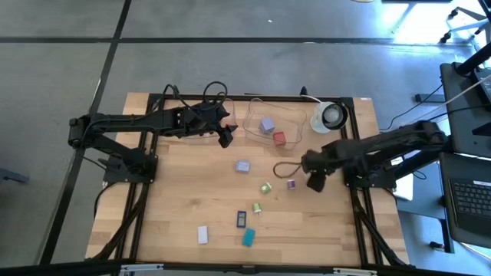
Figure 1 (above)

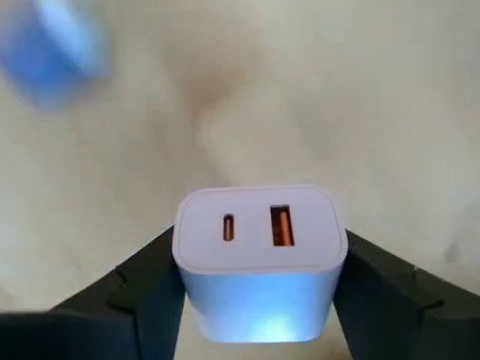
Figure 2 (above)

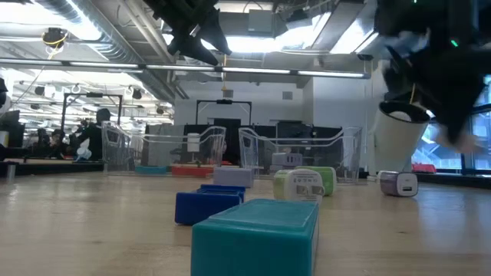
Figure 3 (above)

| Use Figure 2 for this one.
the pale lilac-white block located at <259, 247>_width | 0.039 m |
